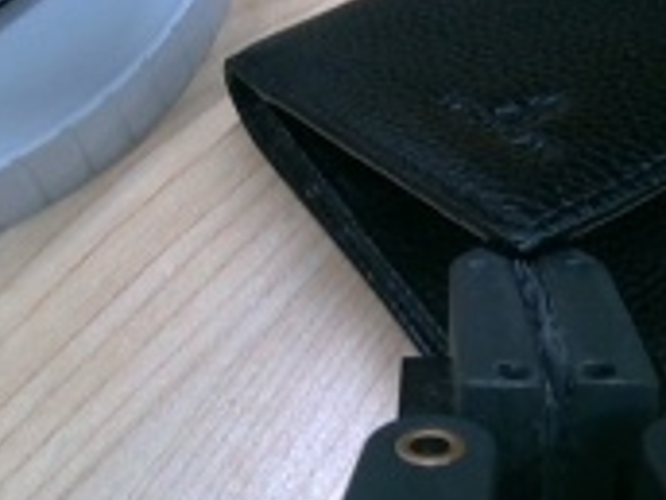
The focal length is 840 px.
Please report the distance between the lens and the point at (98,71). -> ~16.7 centimetres
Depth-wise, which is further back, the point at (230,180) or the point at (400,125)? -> The point at (230,180)
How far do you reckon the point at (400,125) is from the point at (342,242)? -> ~4.0 centimetres
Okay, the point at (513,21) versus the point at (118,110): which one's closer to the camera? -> The point at (513,21)
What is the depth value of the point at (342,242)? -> ~15.6 centimetres
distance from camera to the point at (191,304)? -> ~15.7 centimetres
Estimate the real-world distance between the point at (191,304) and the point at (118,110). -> ~4.1 centimetres
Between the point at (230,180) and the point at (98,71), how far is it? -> ~3.2 centimetres
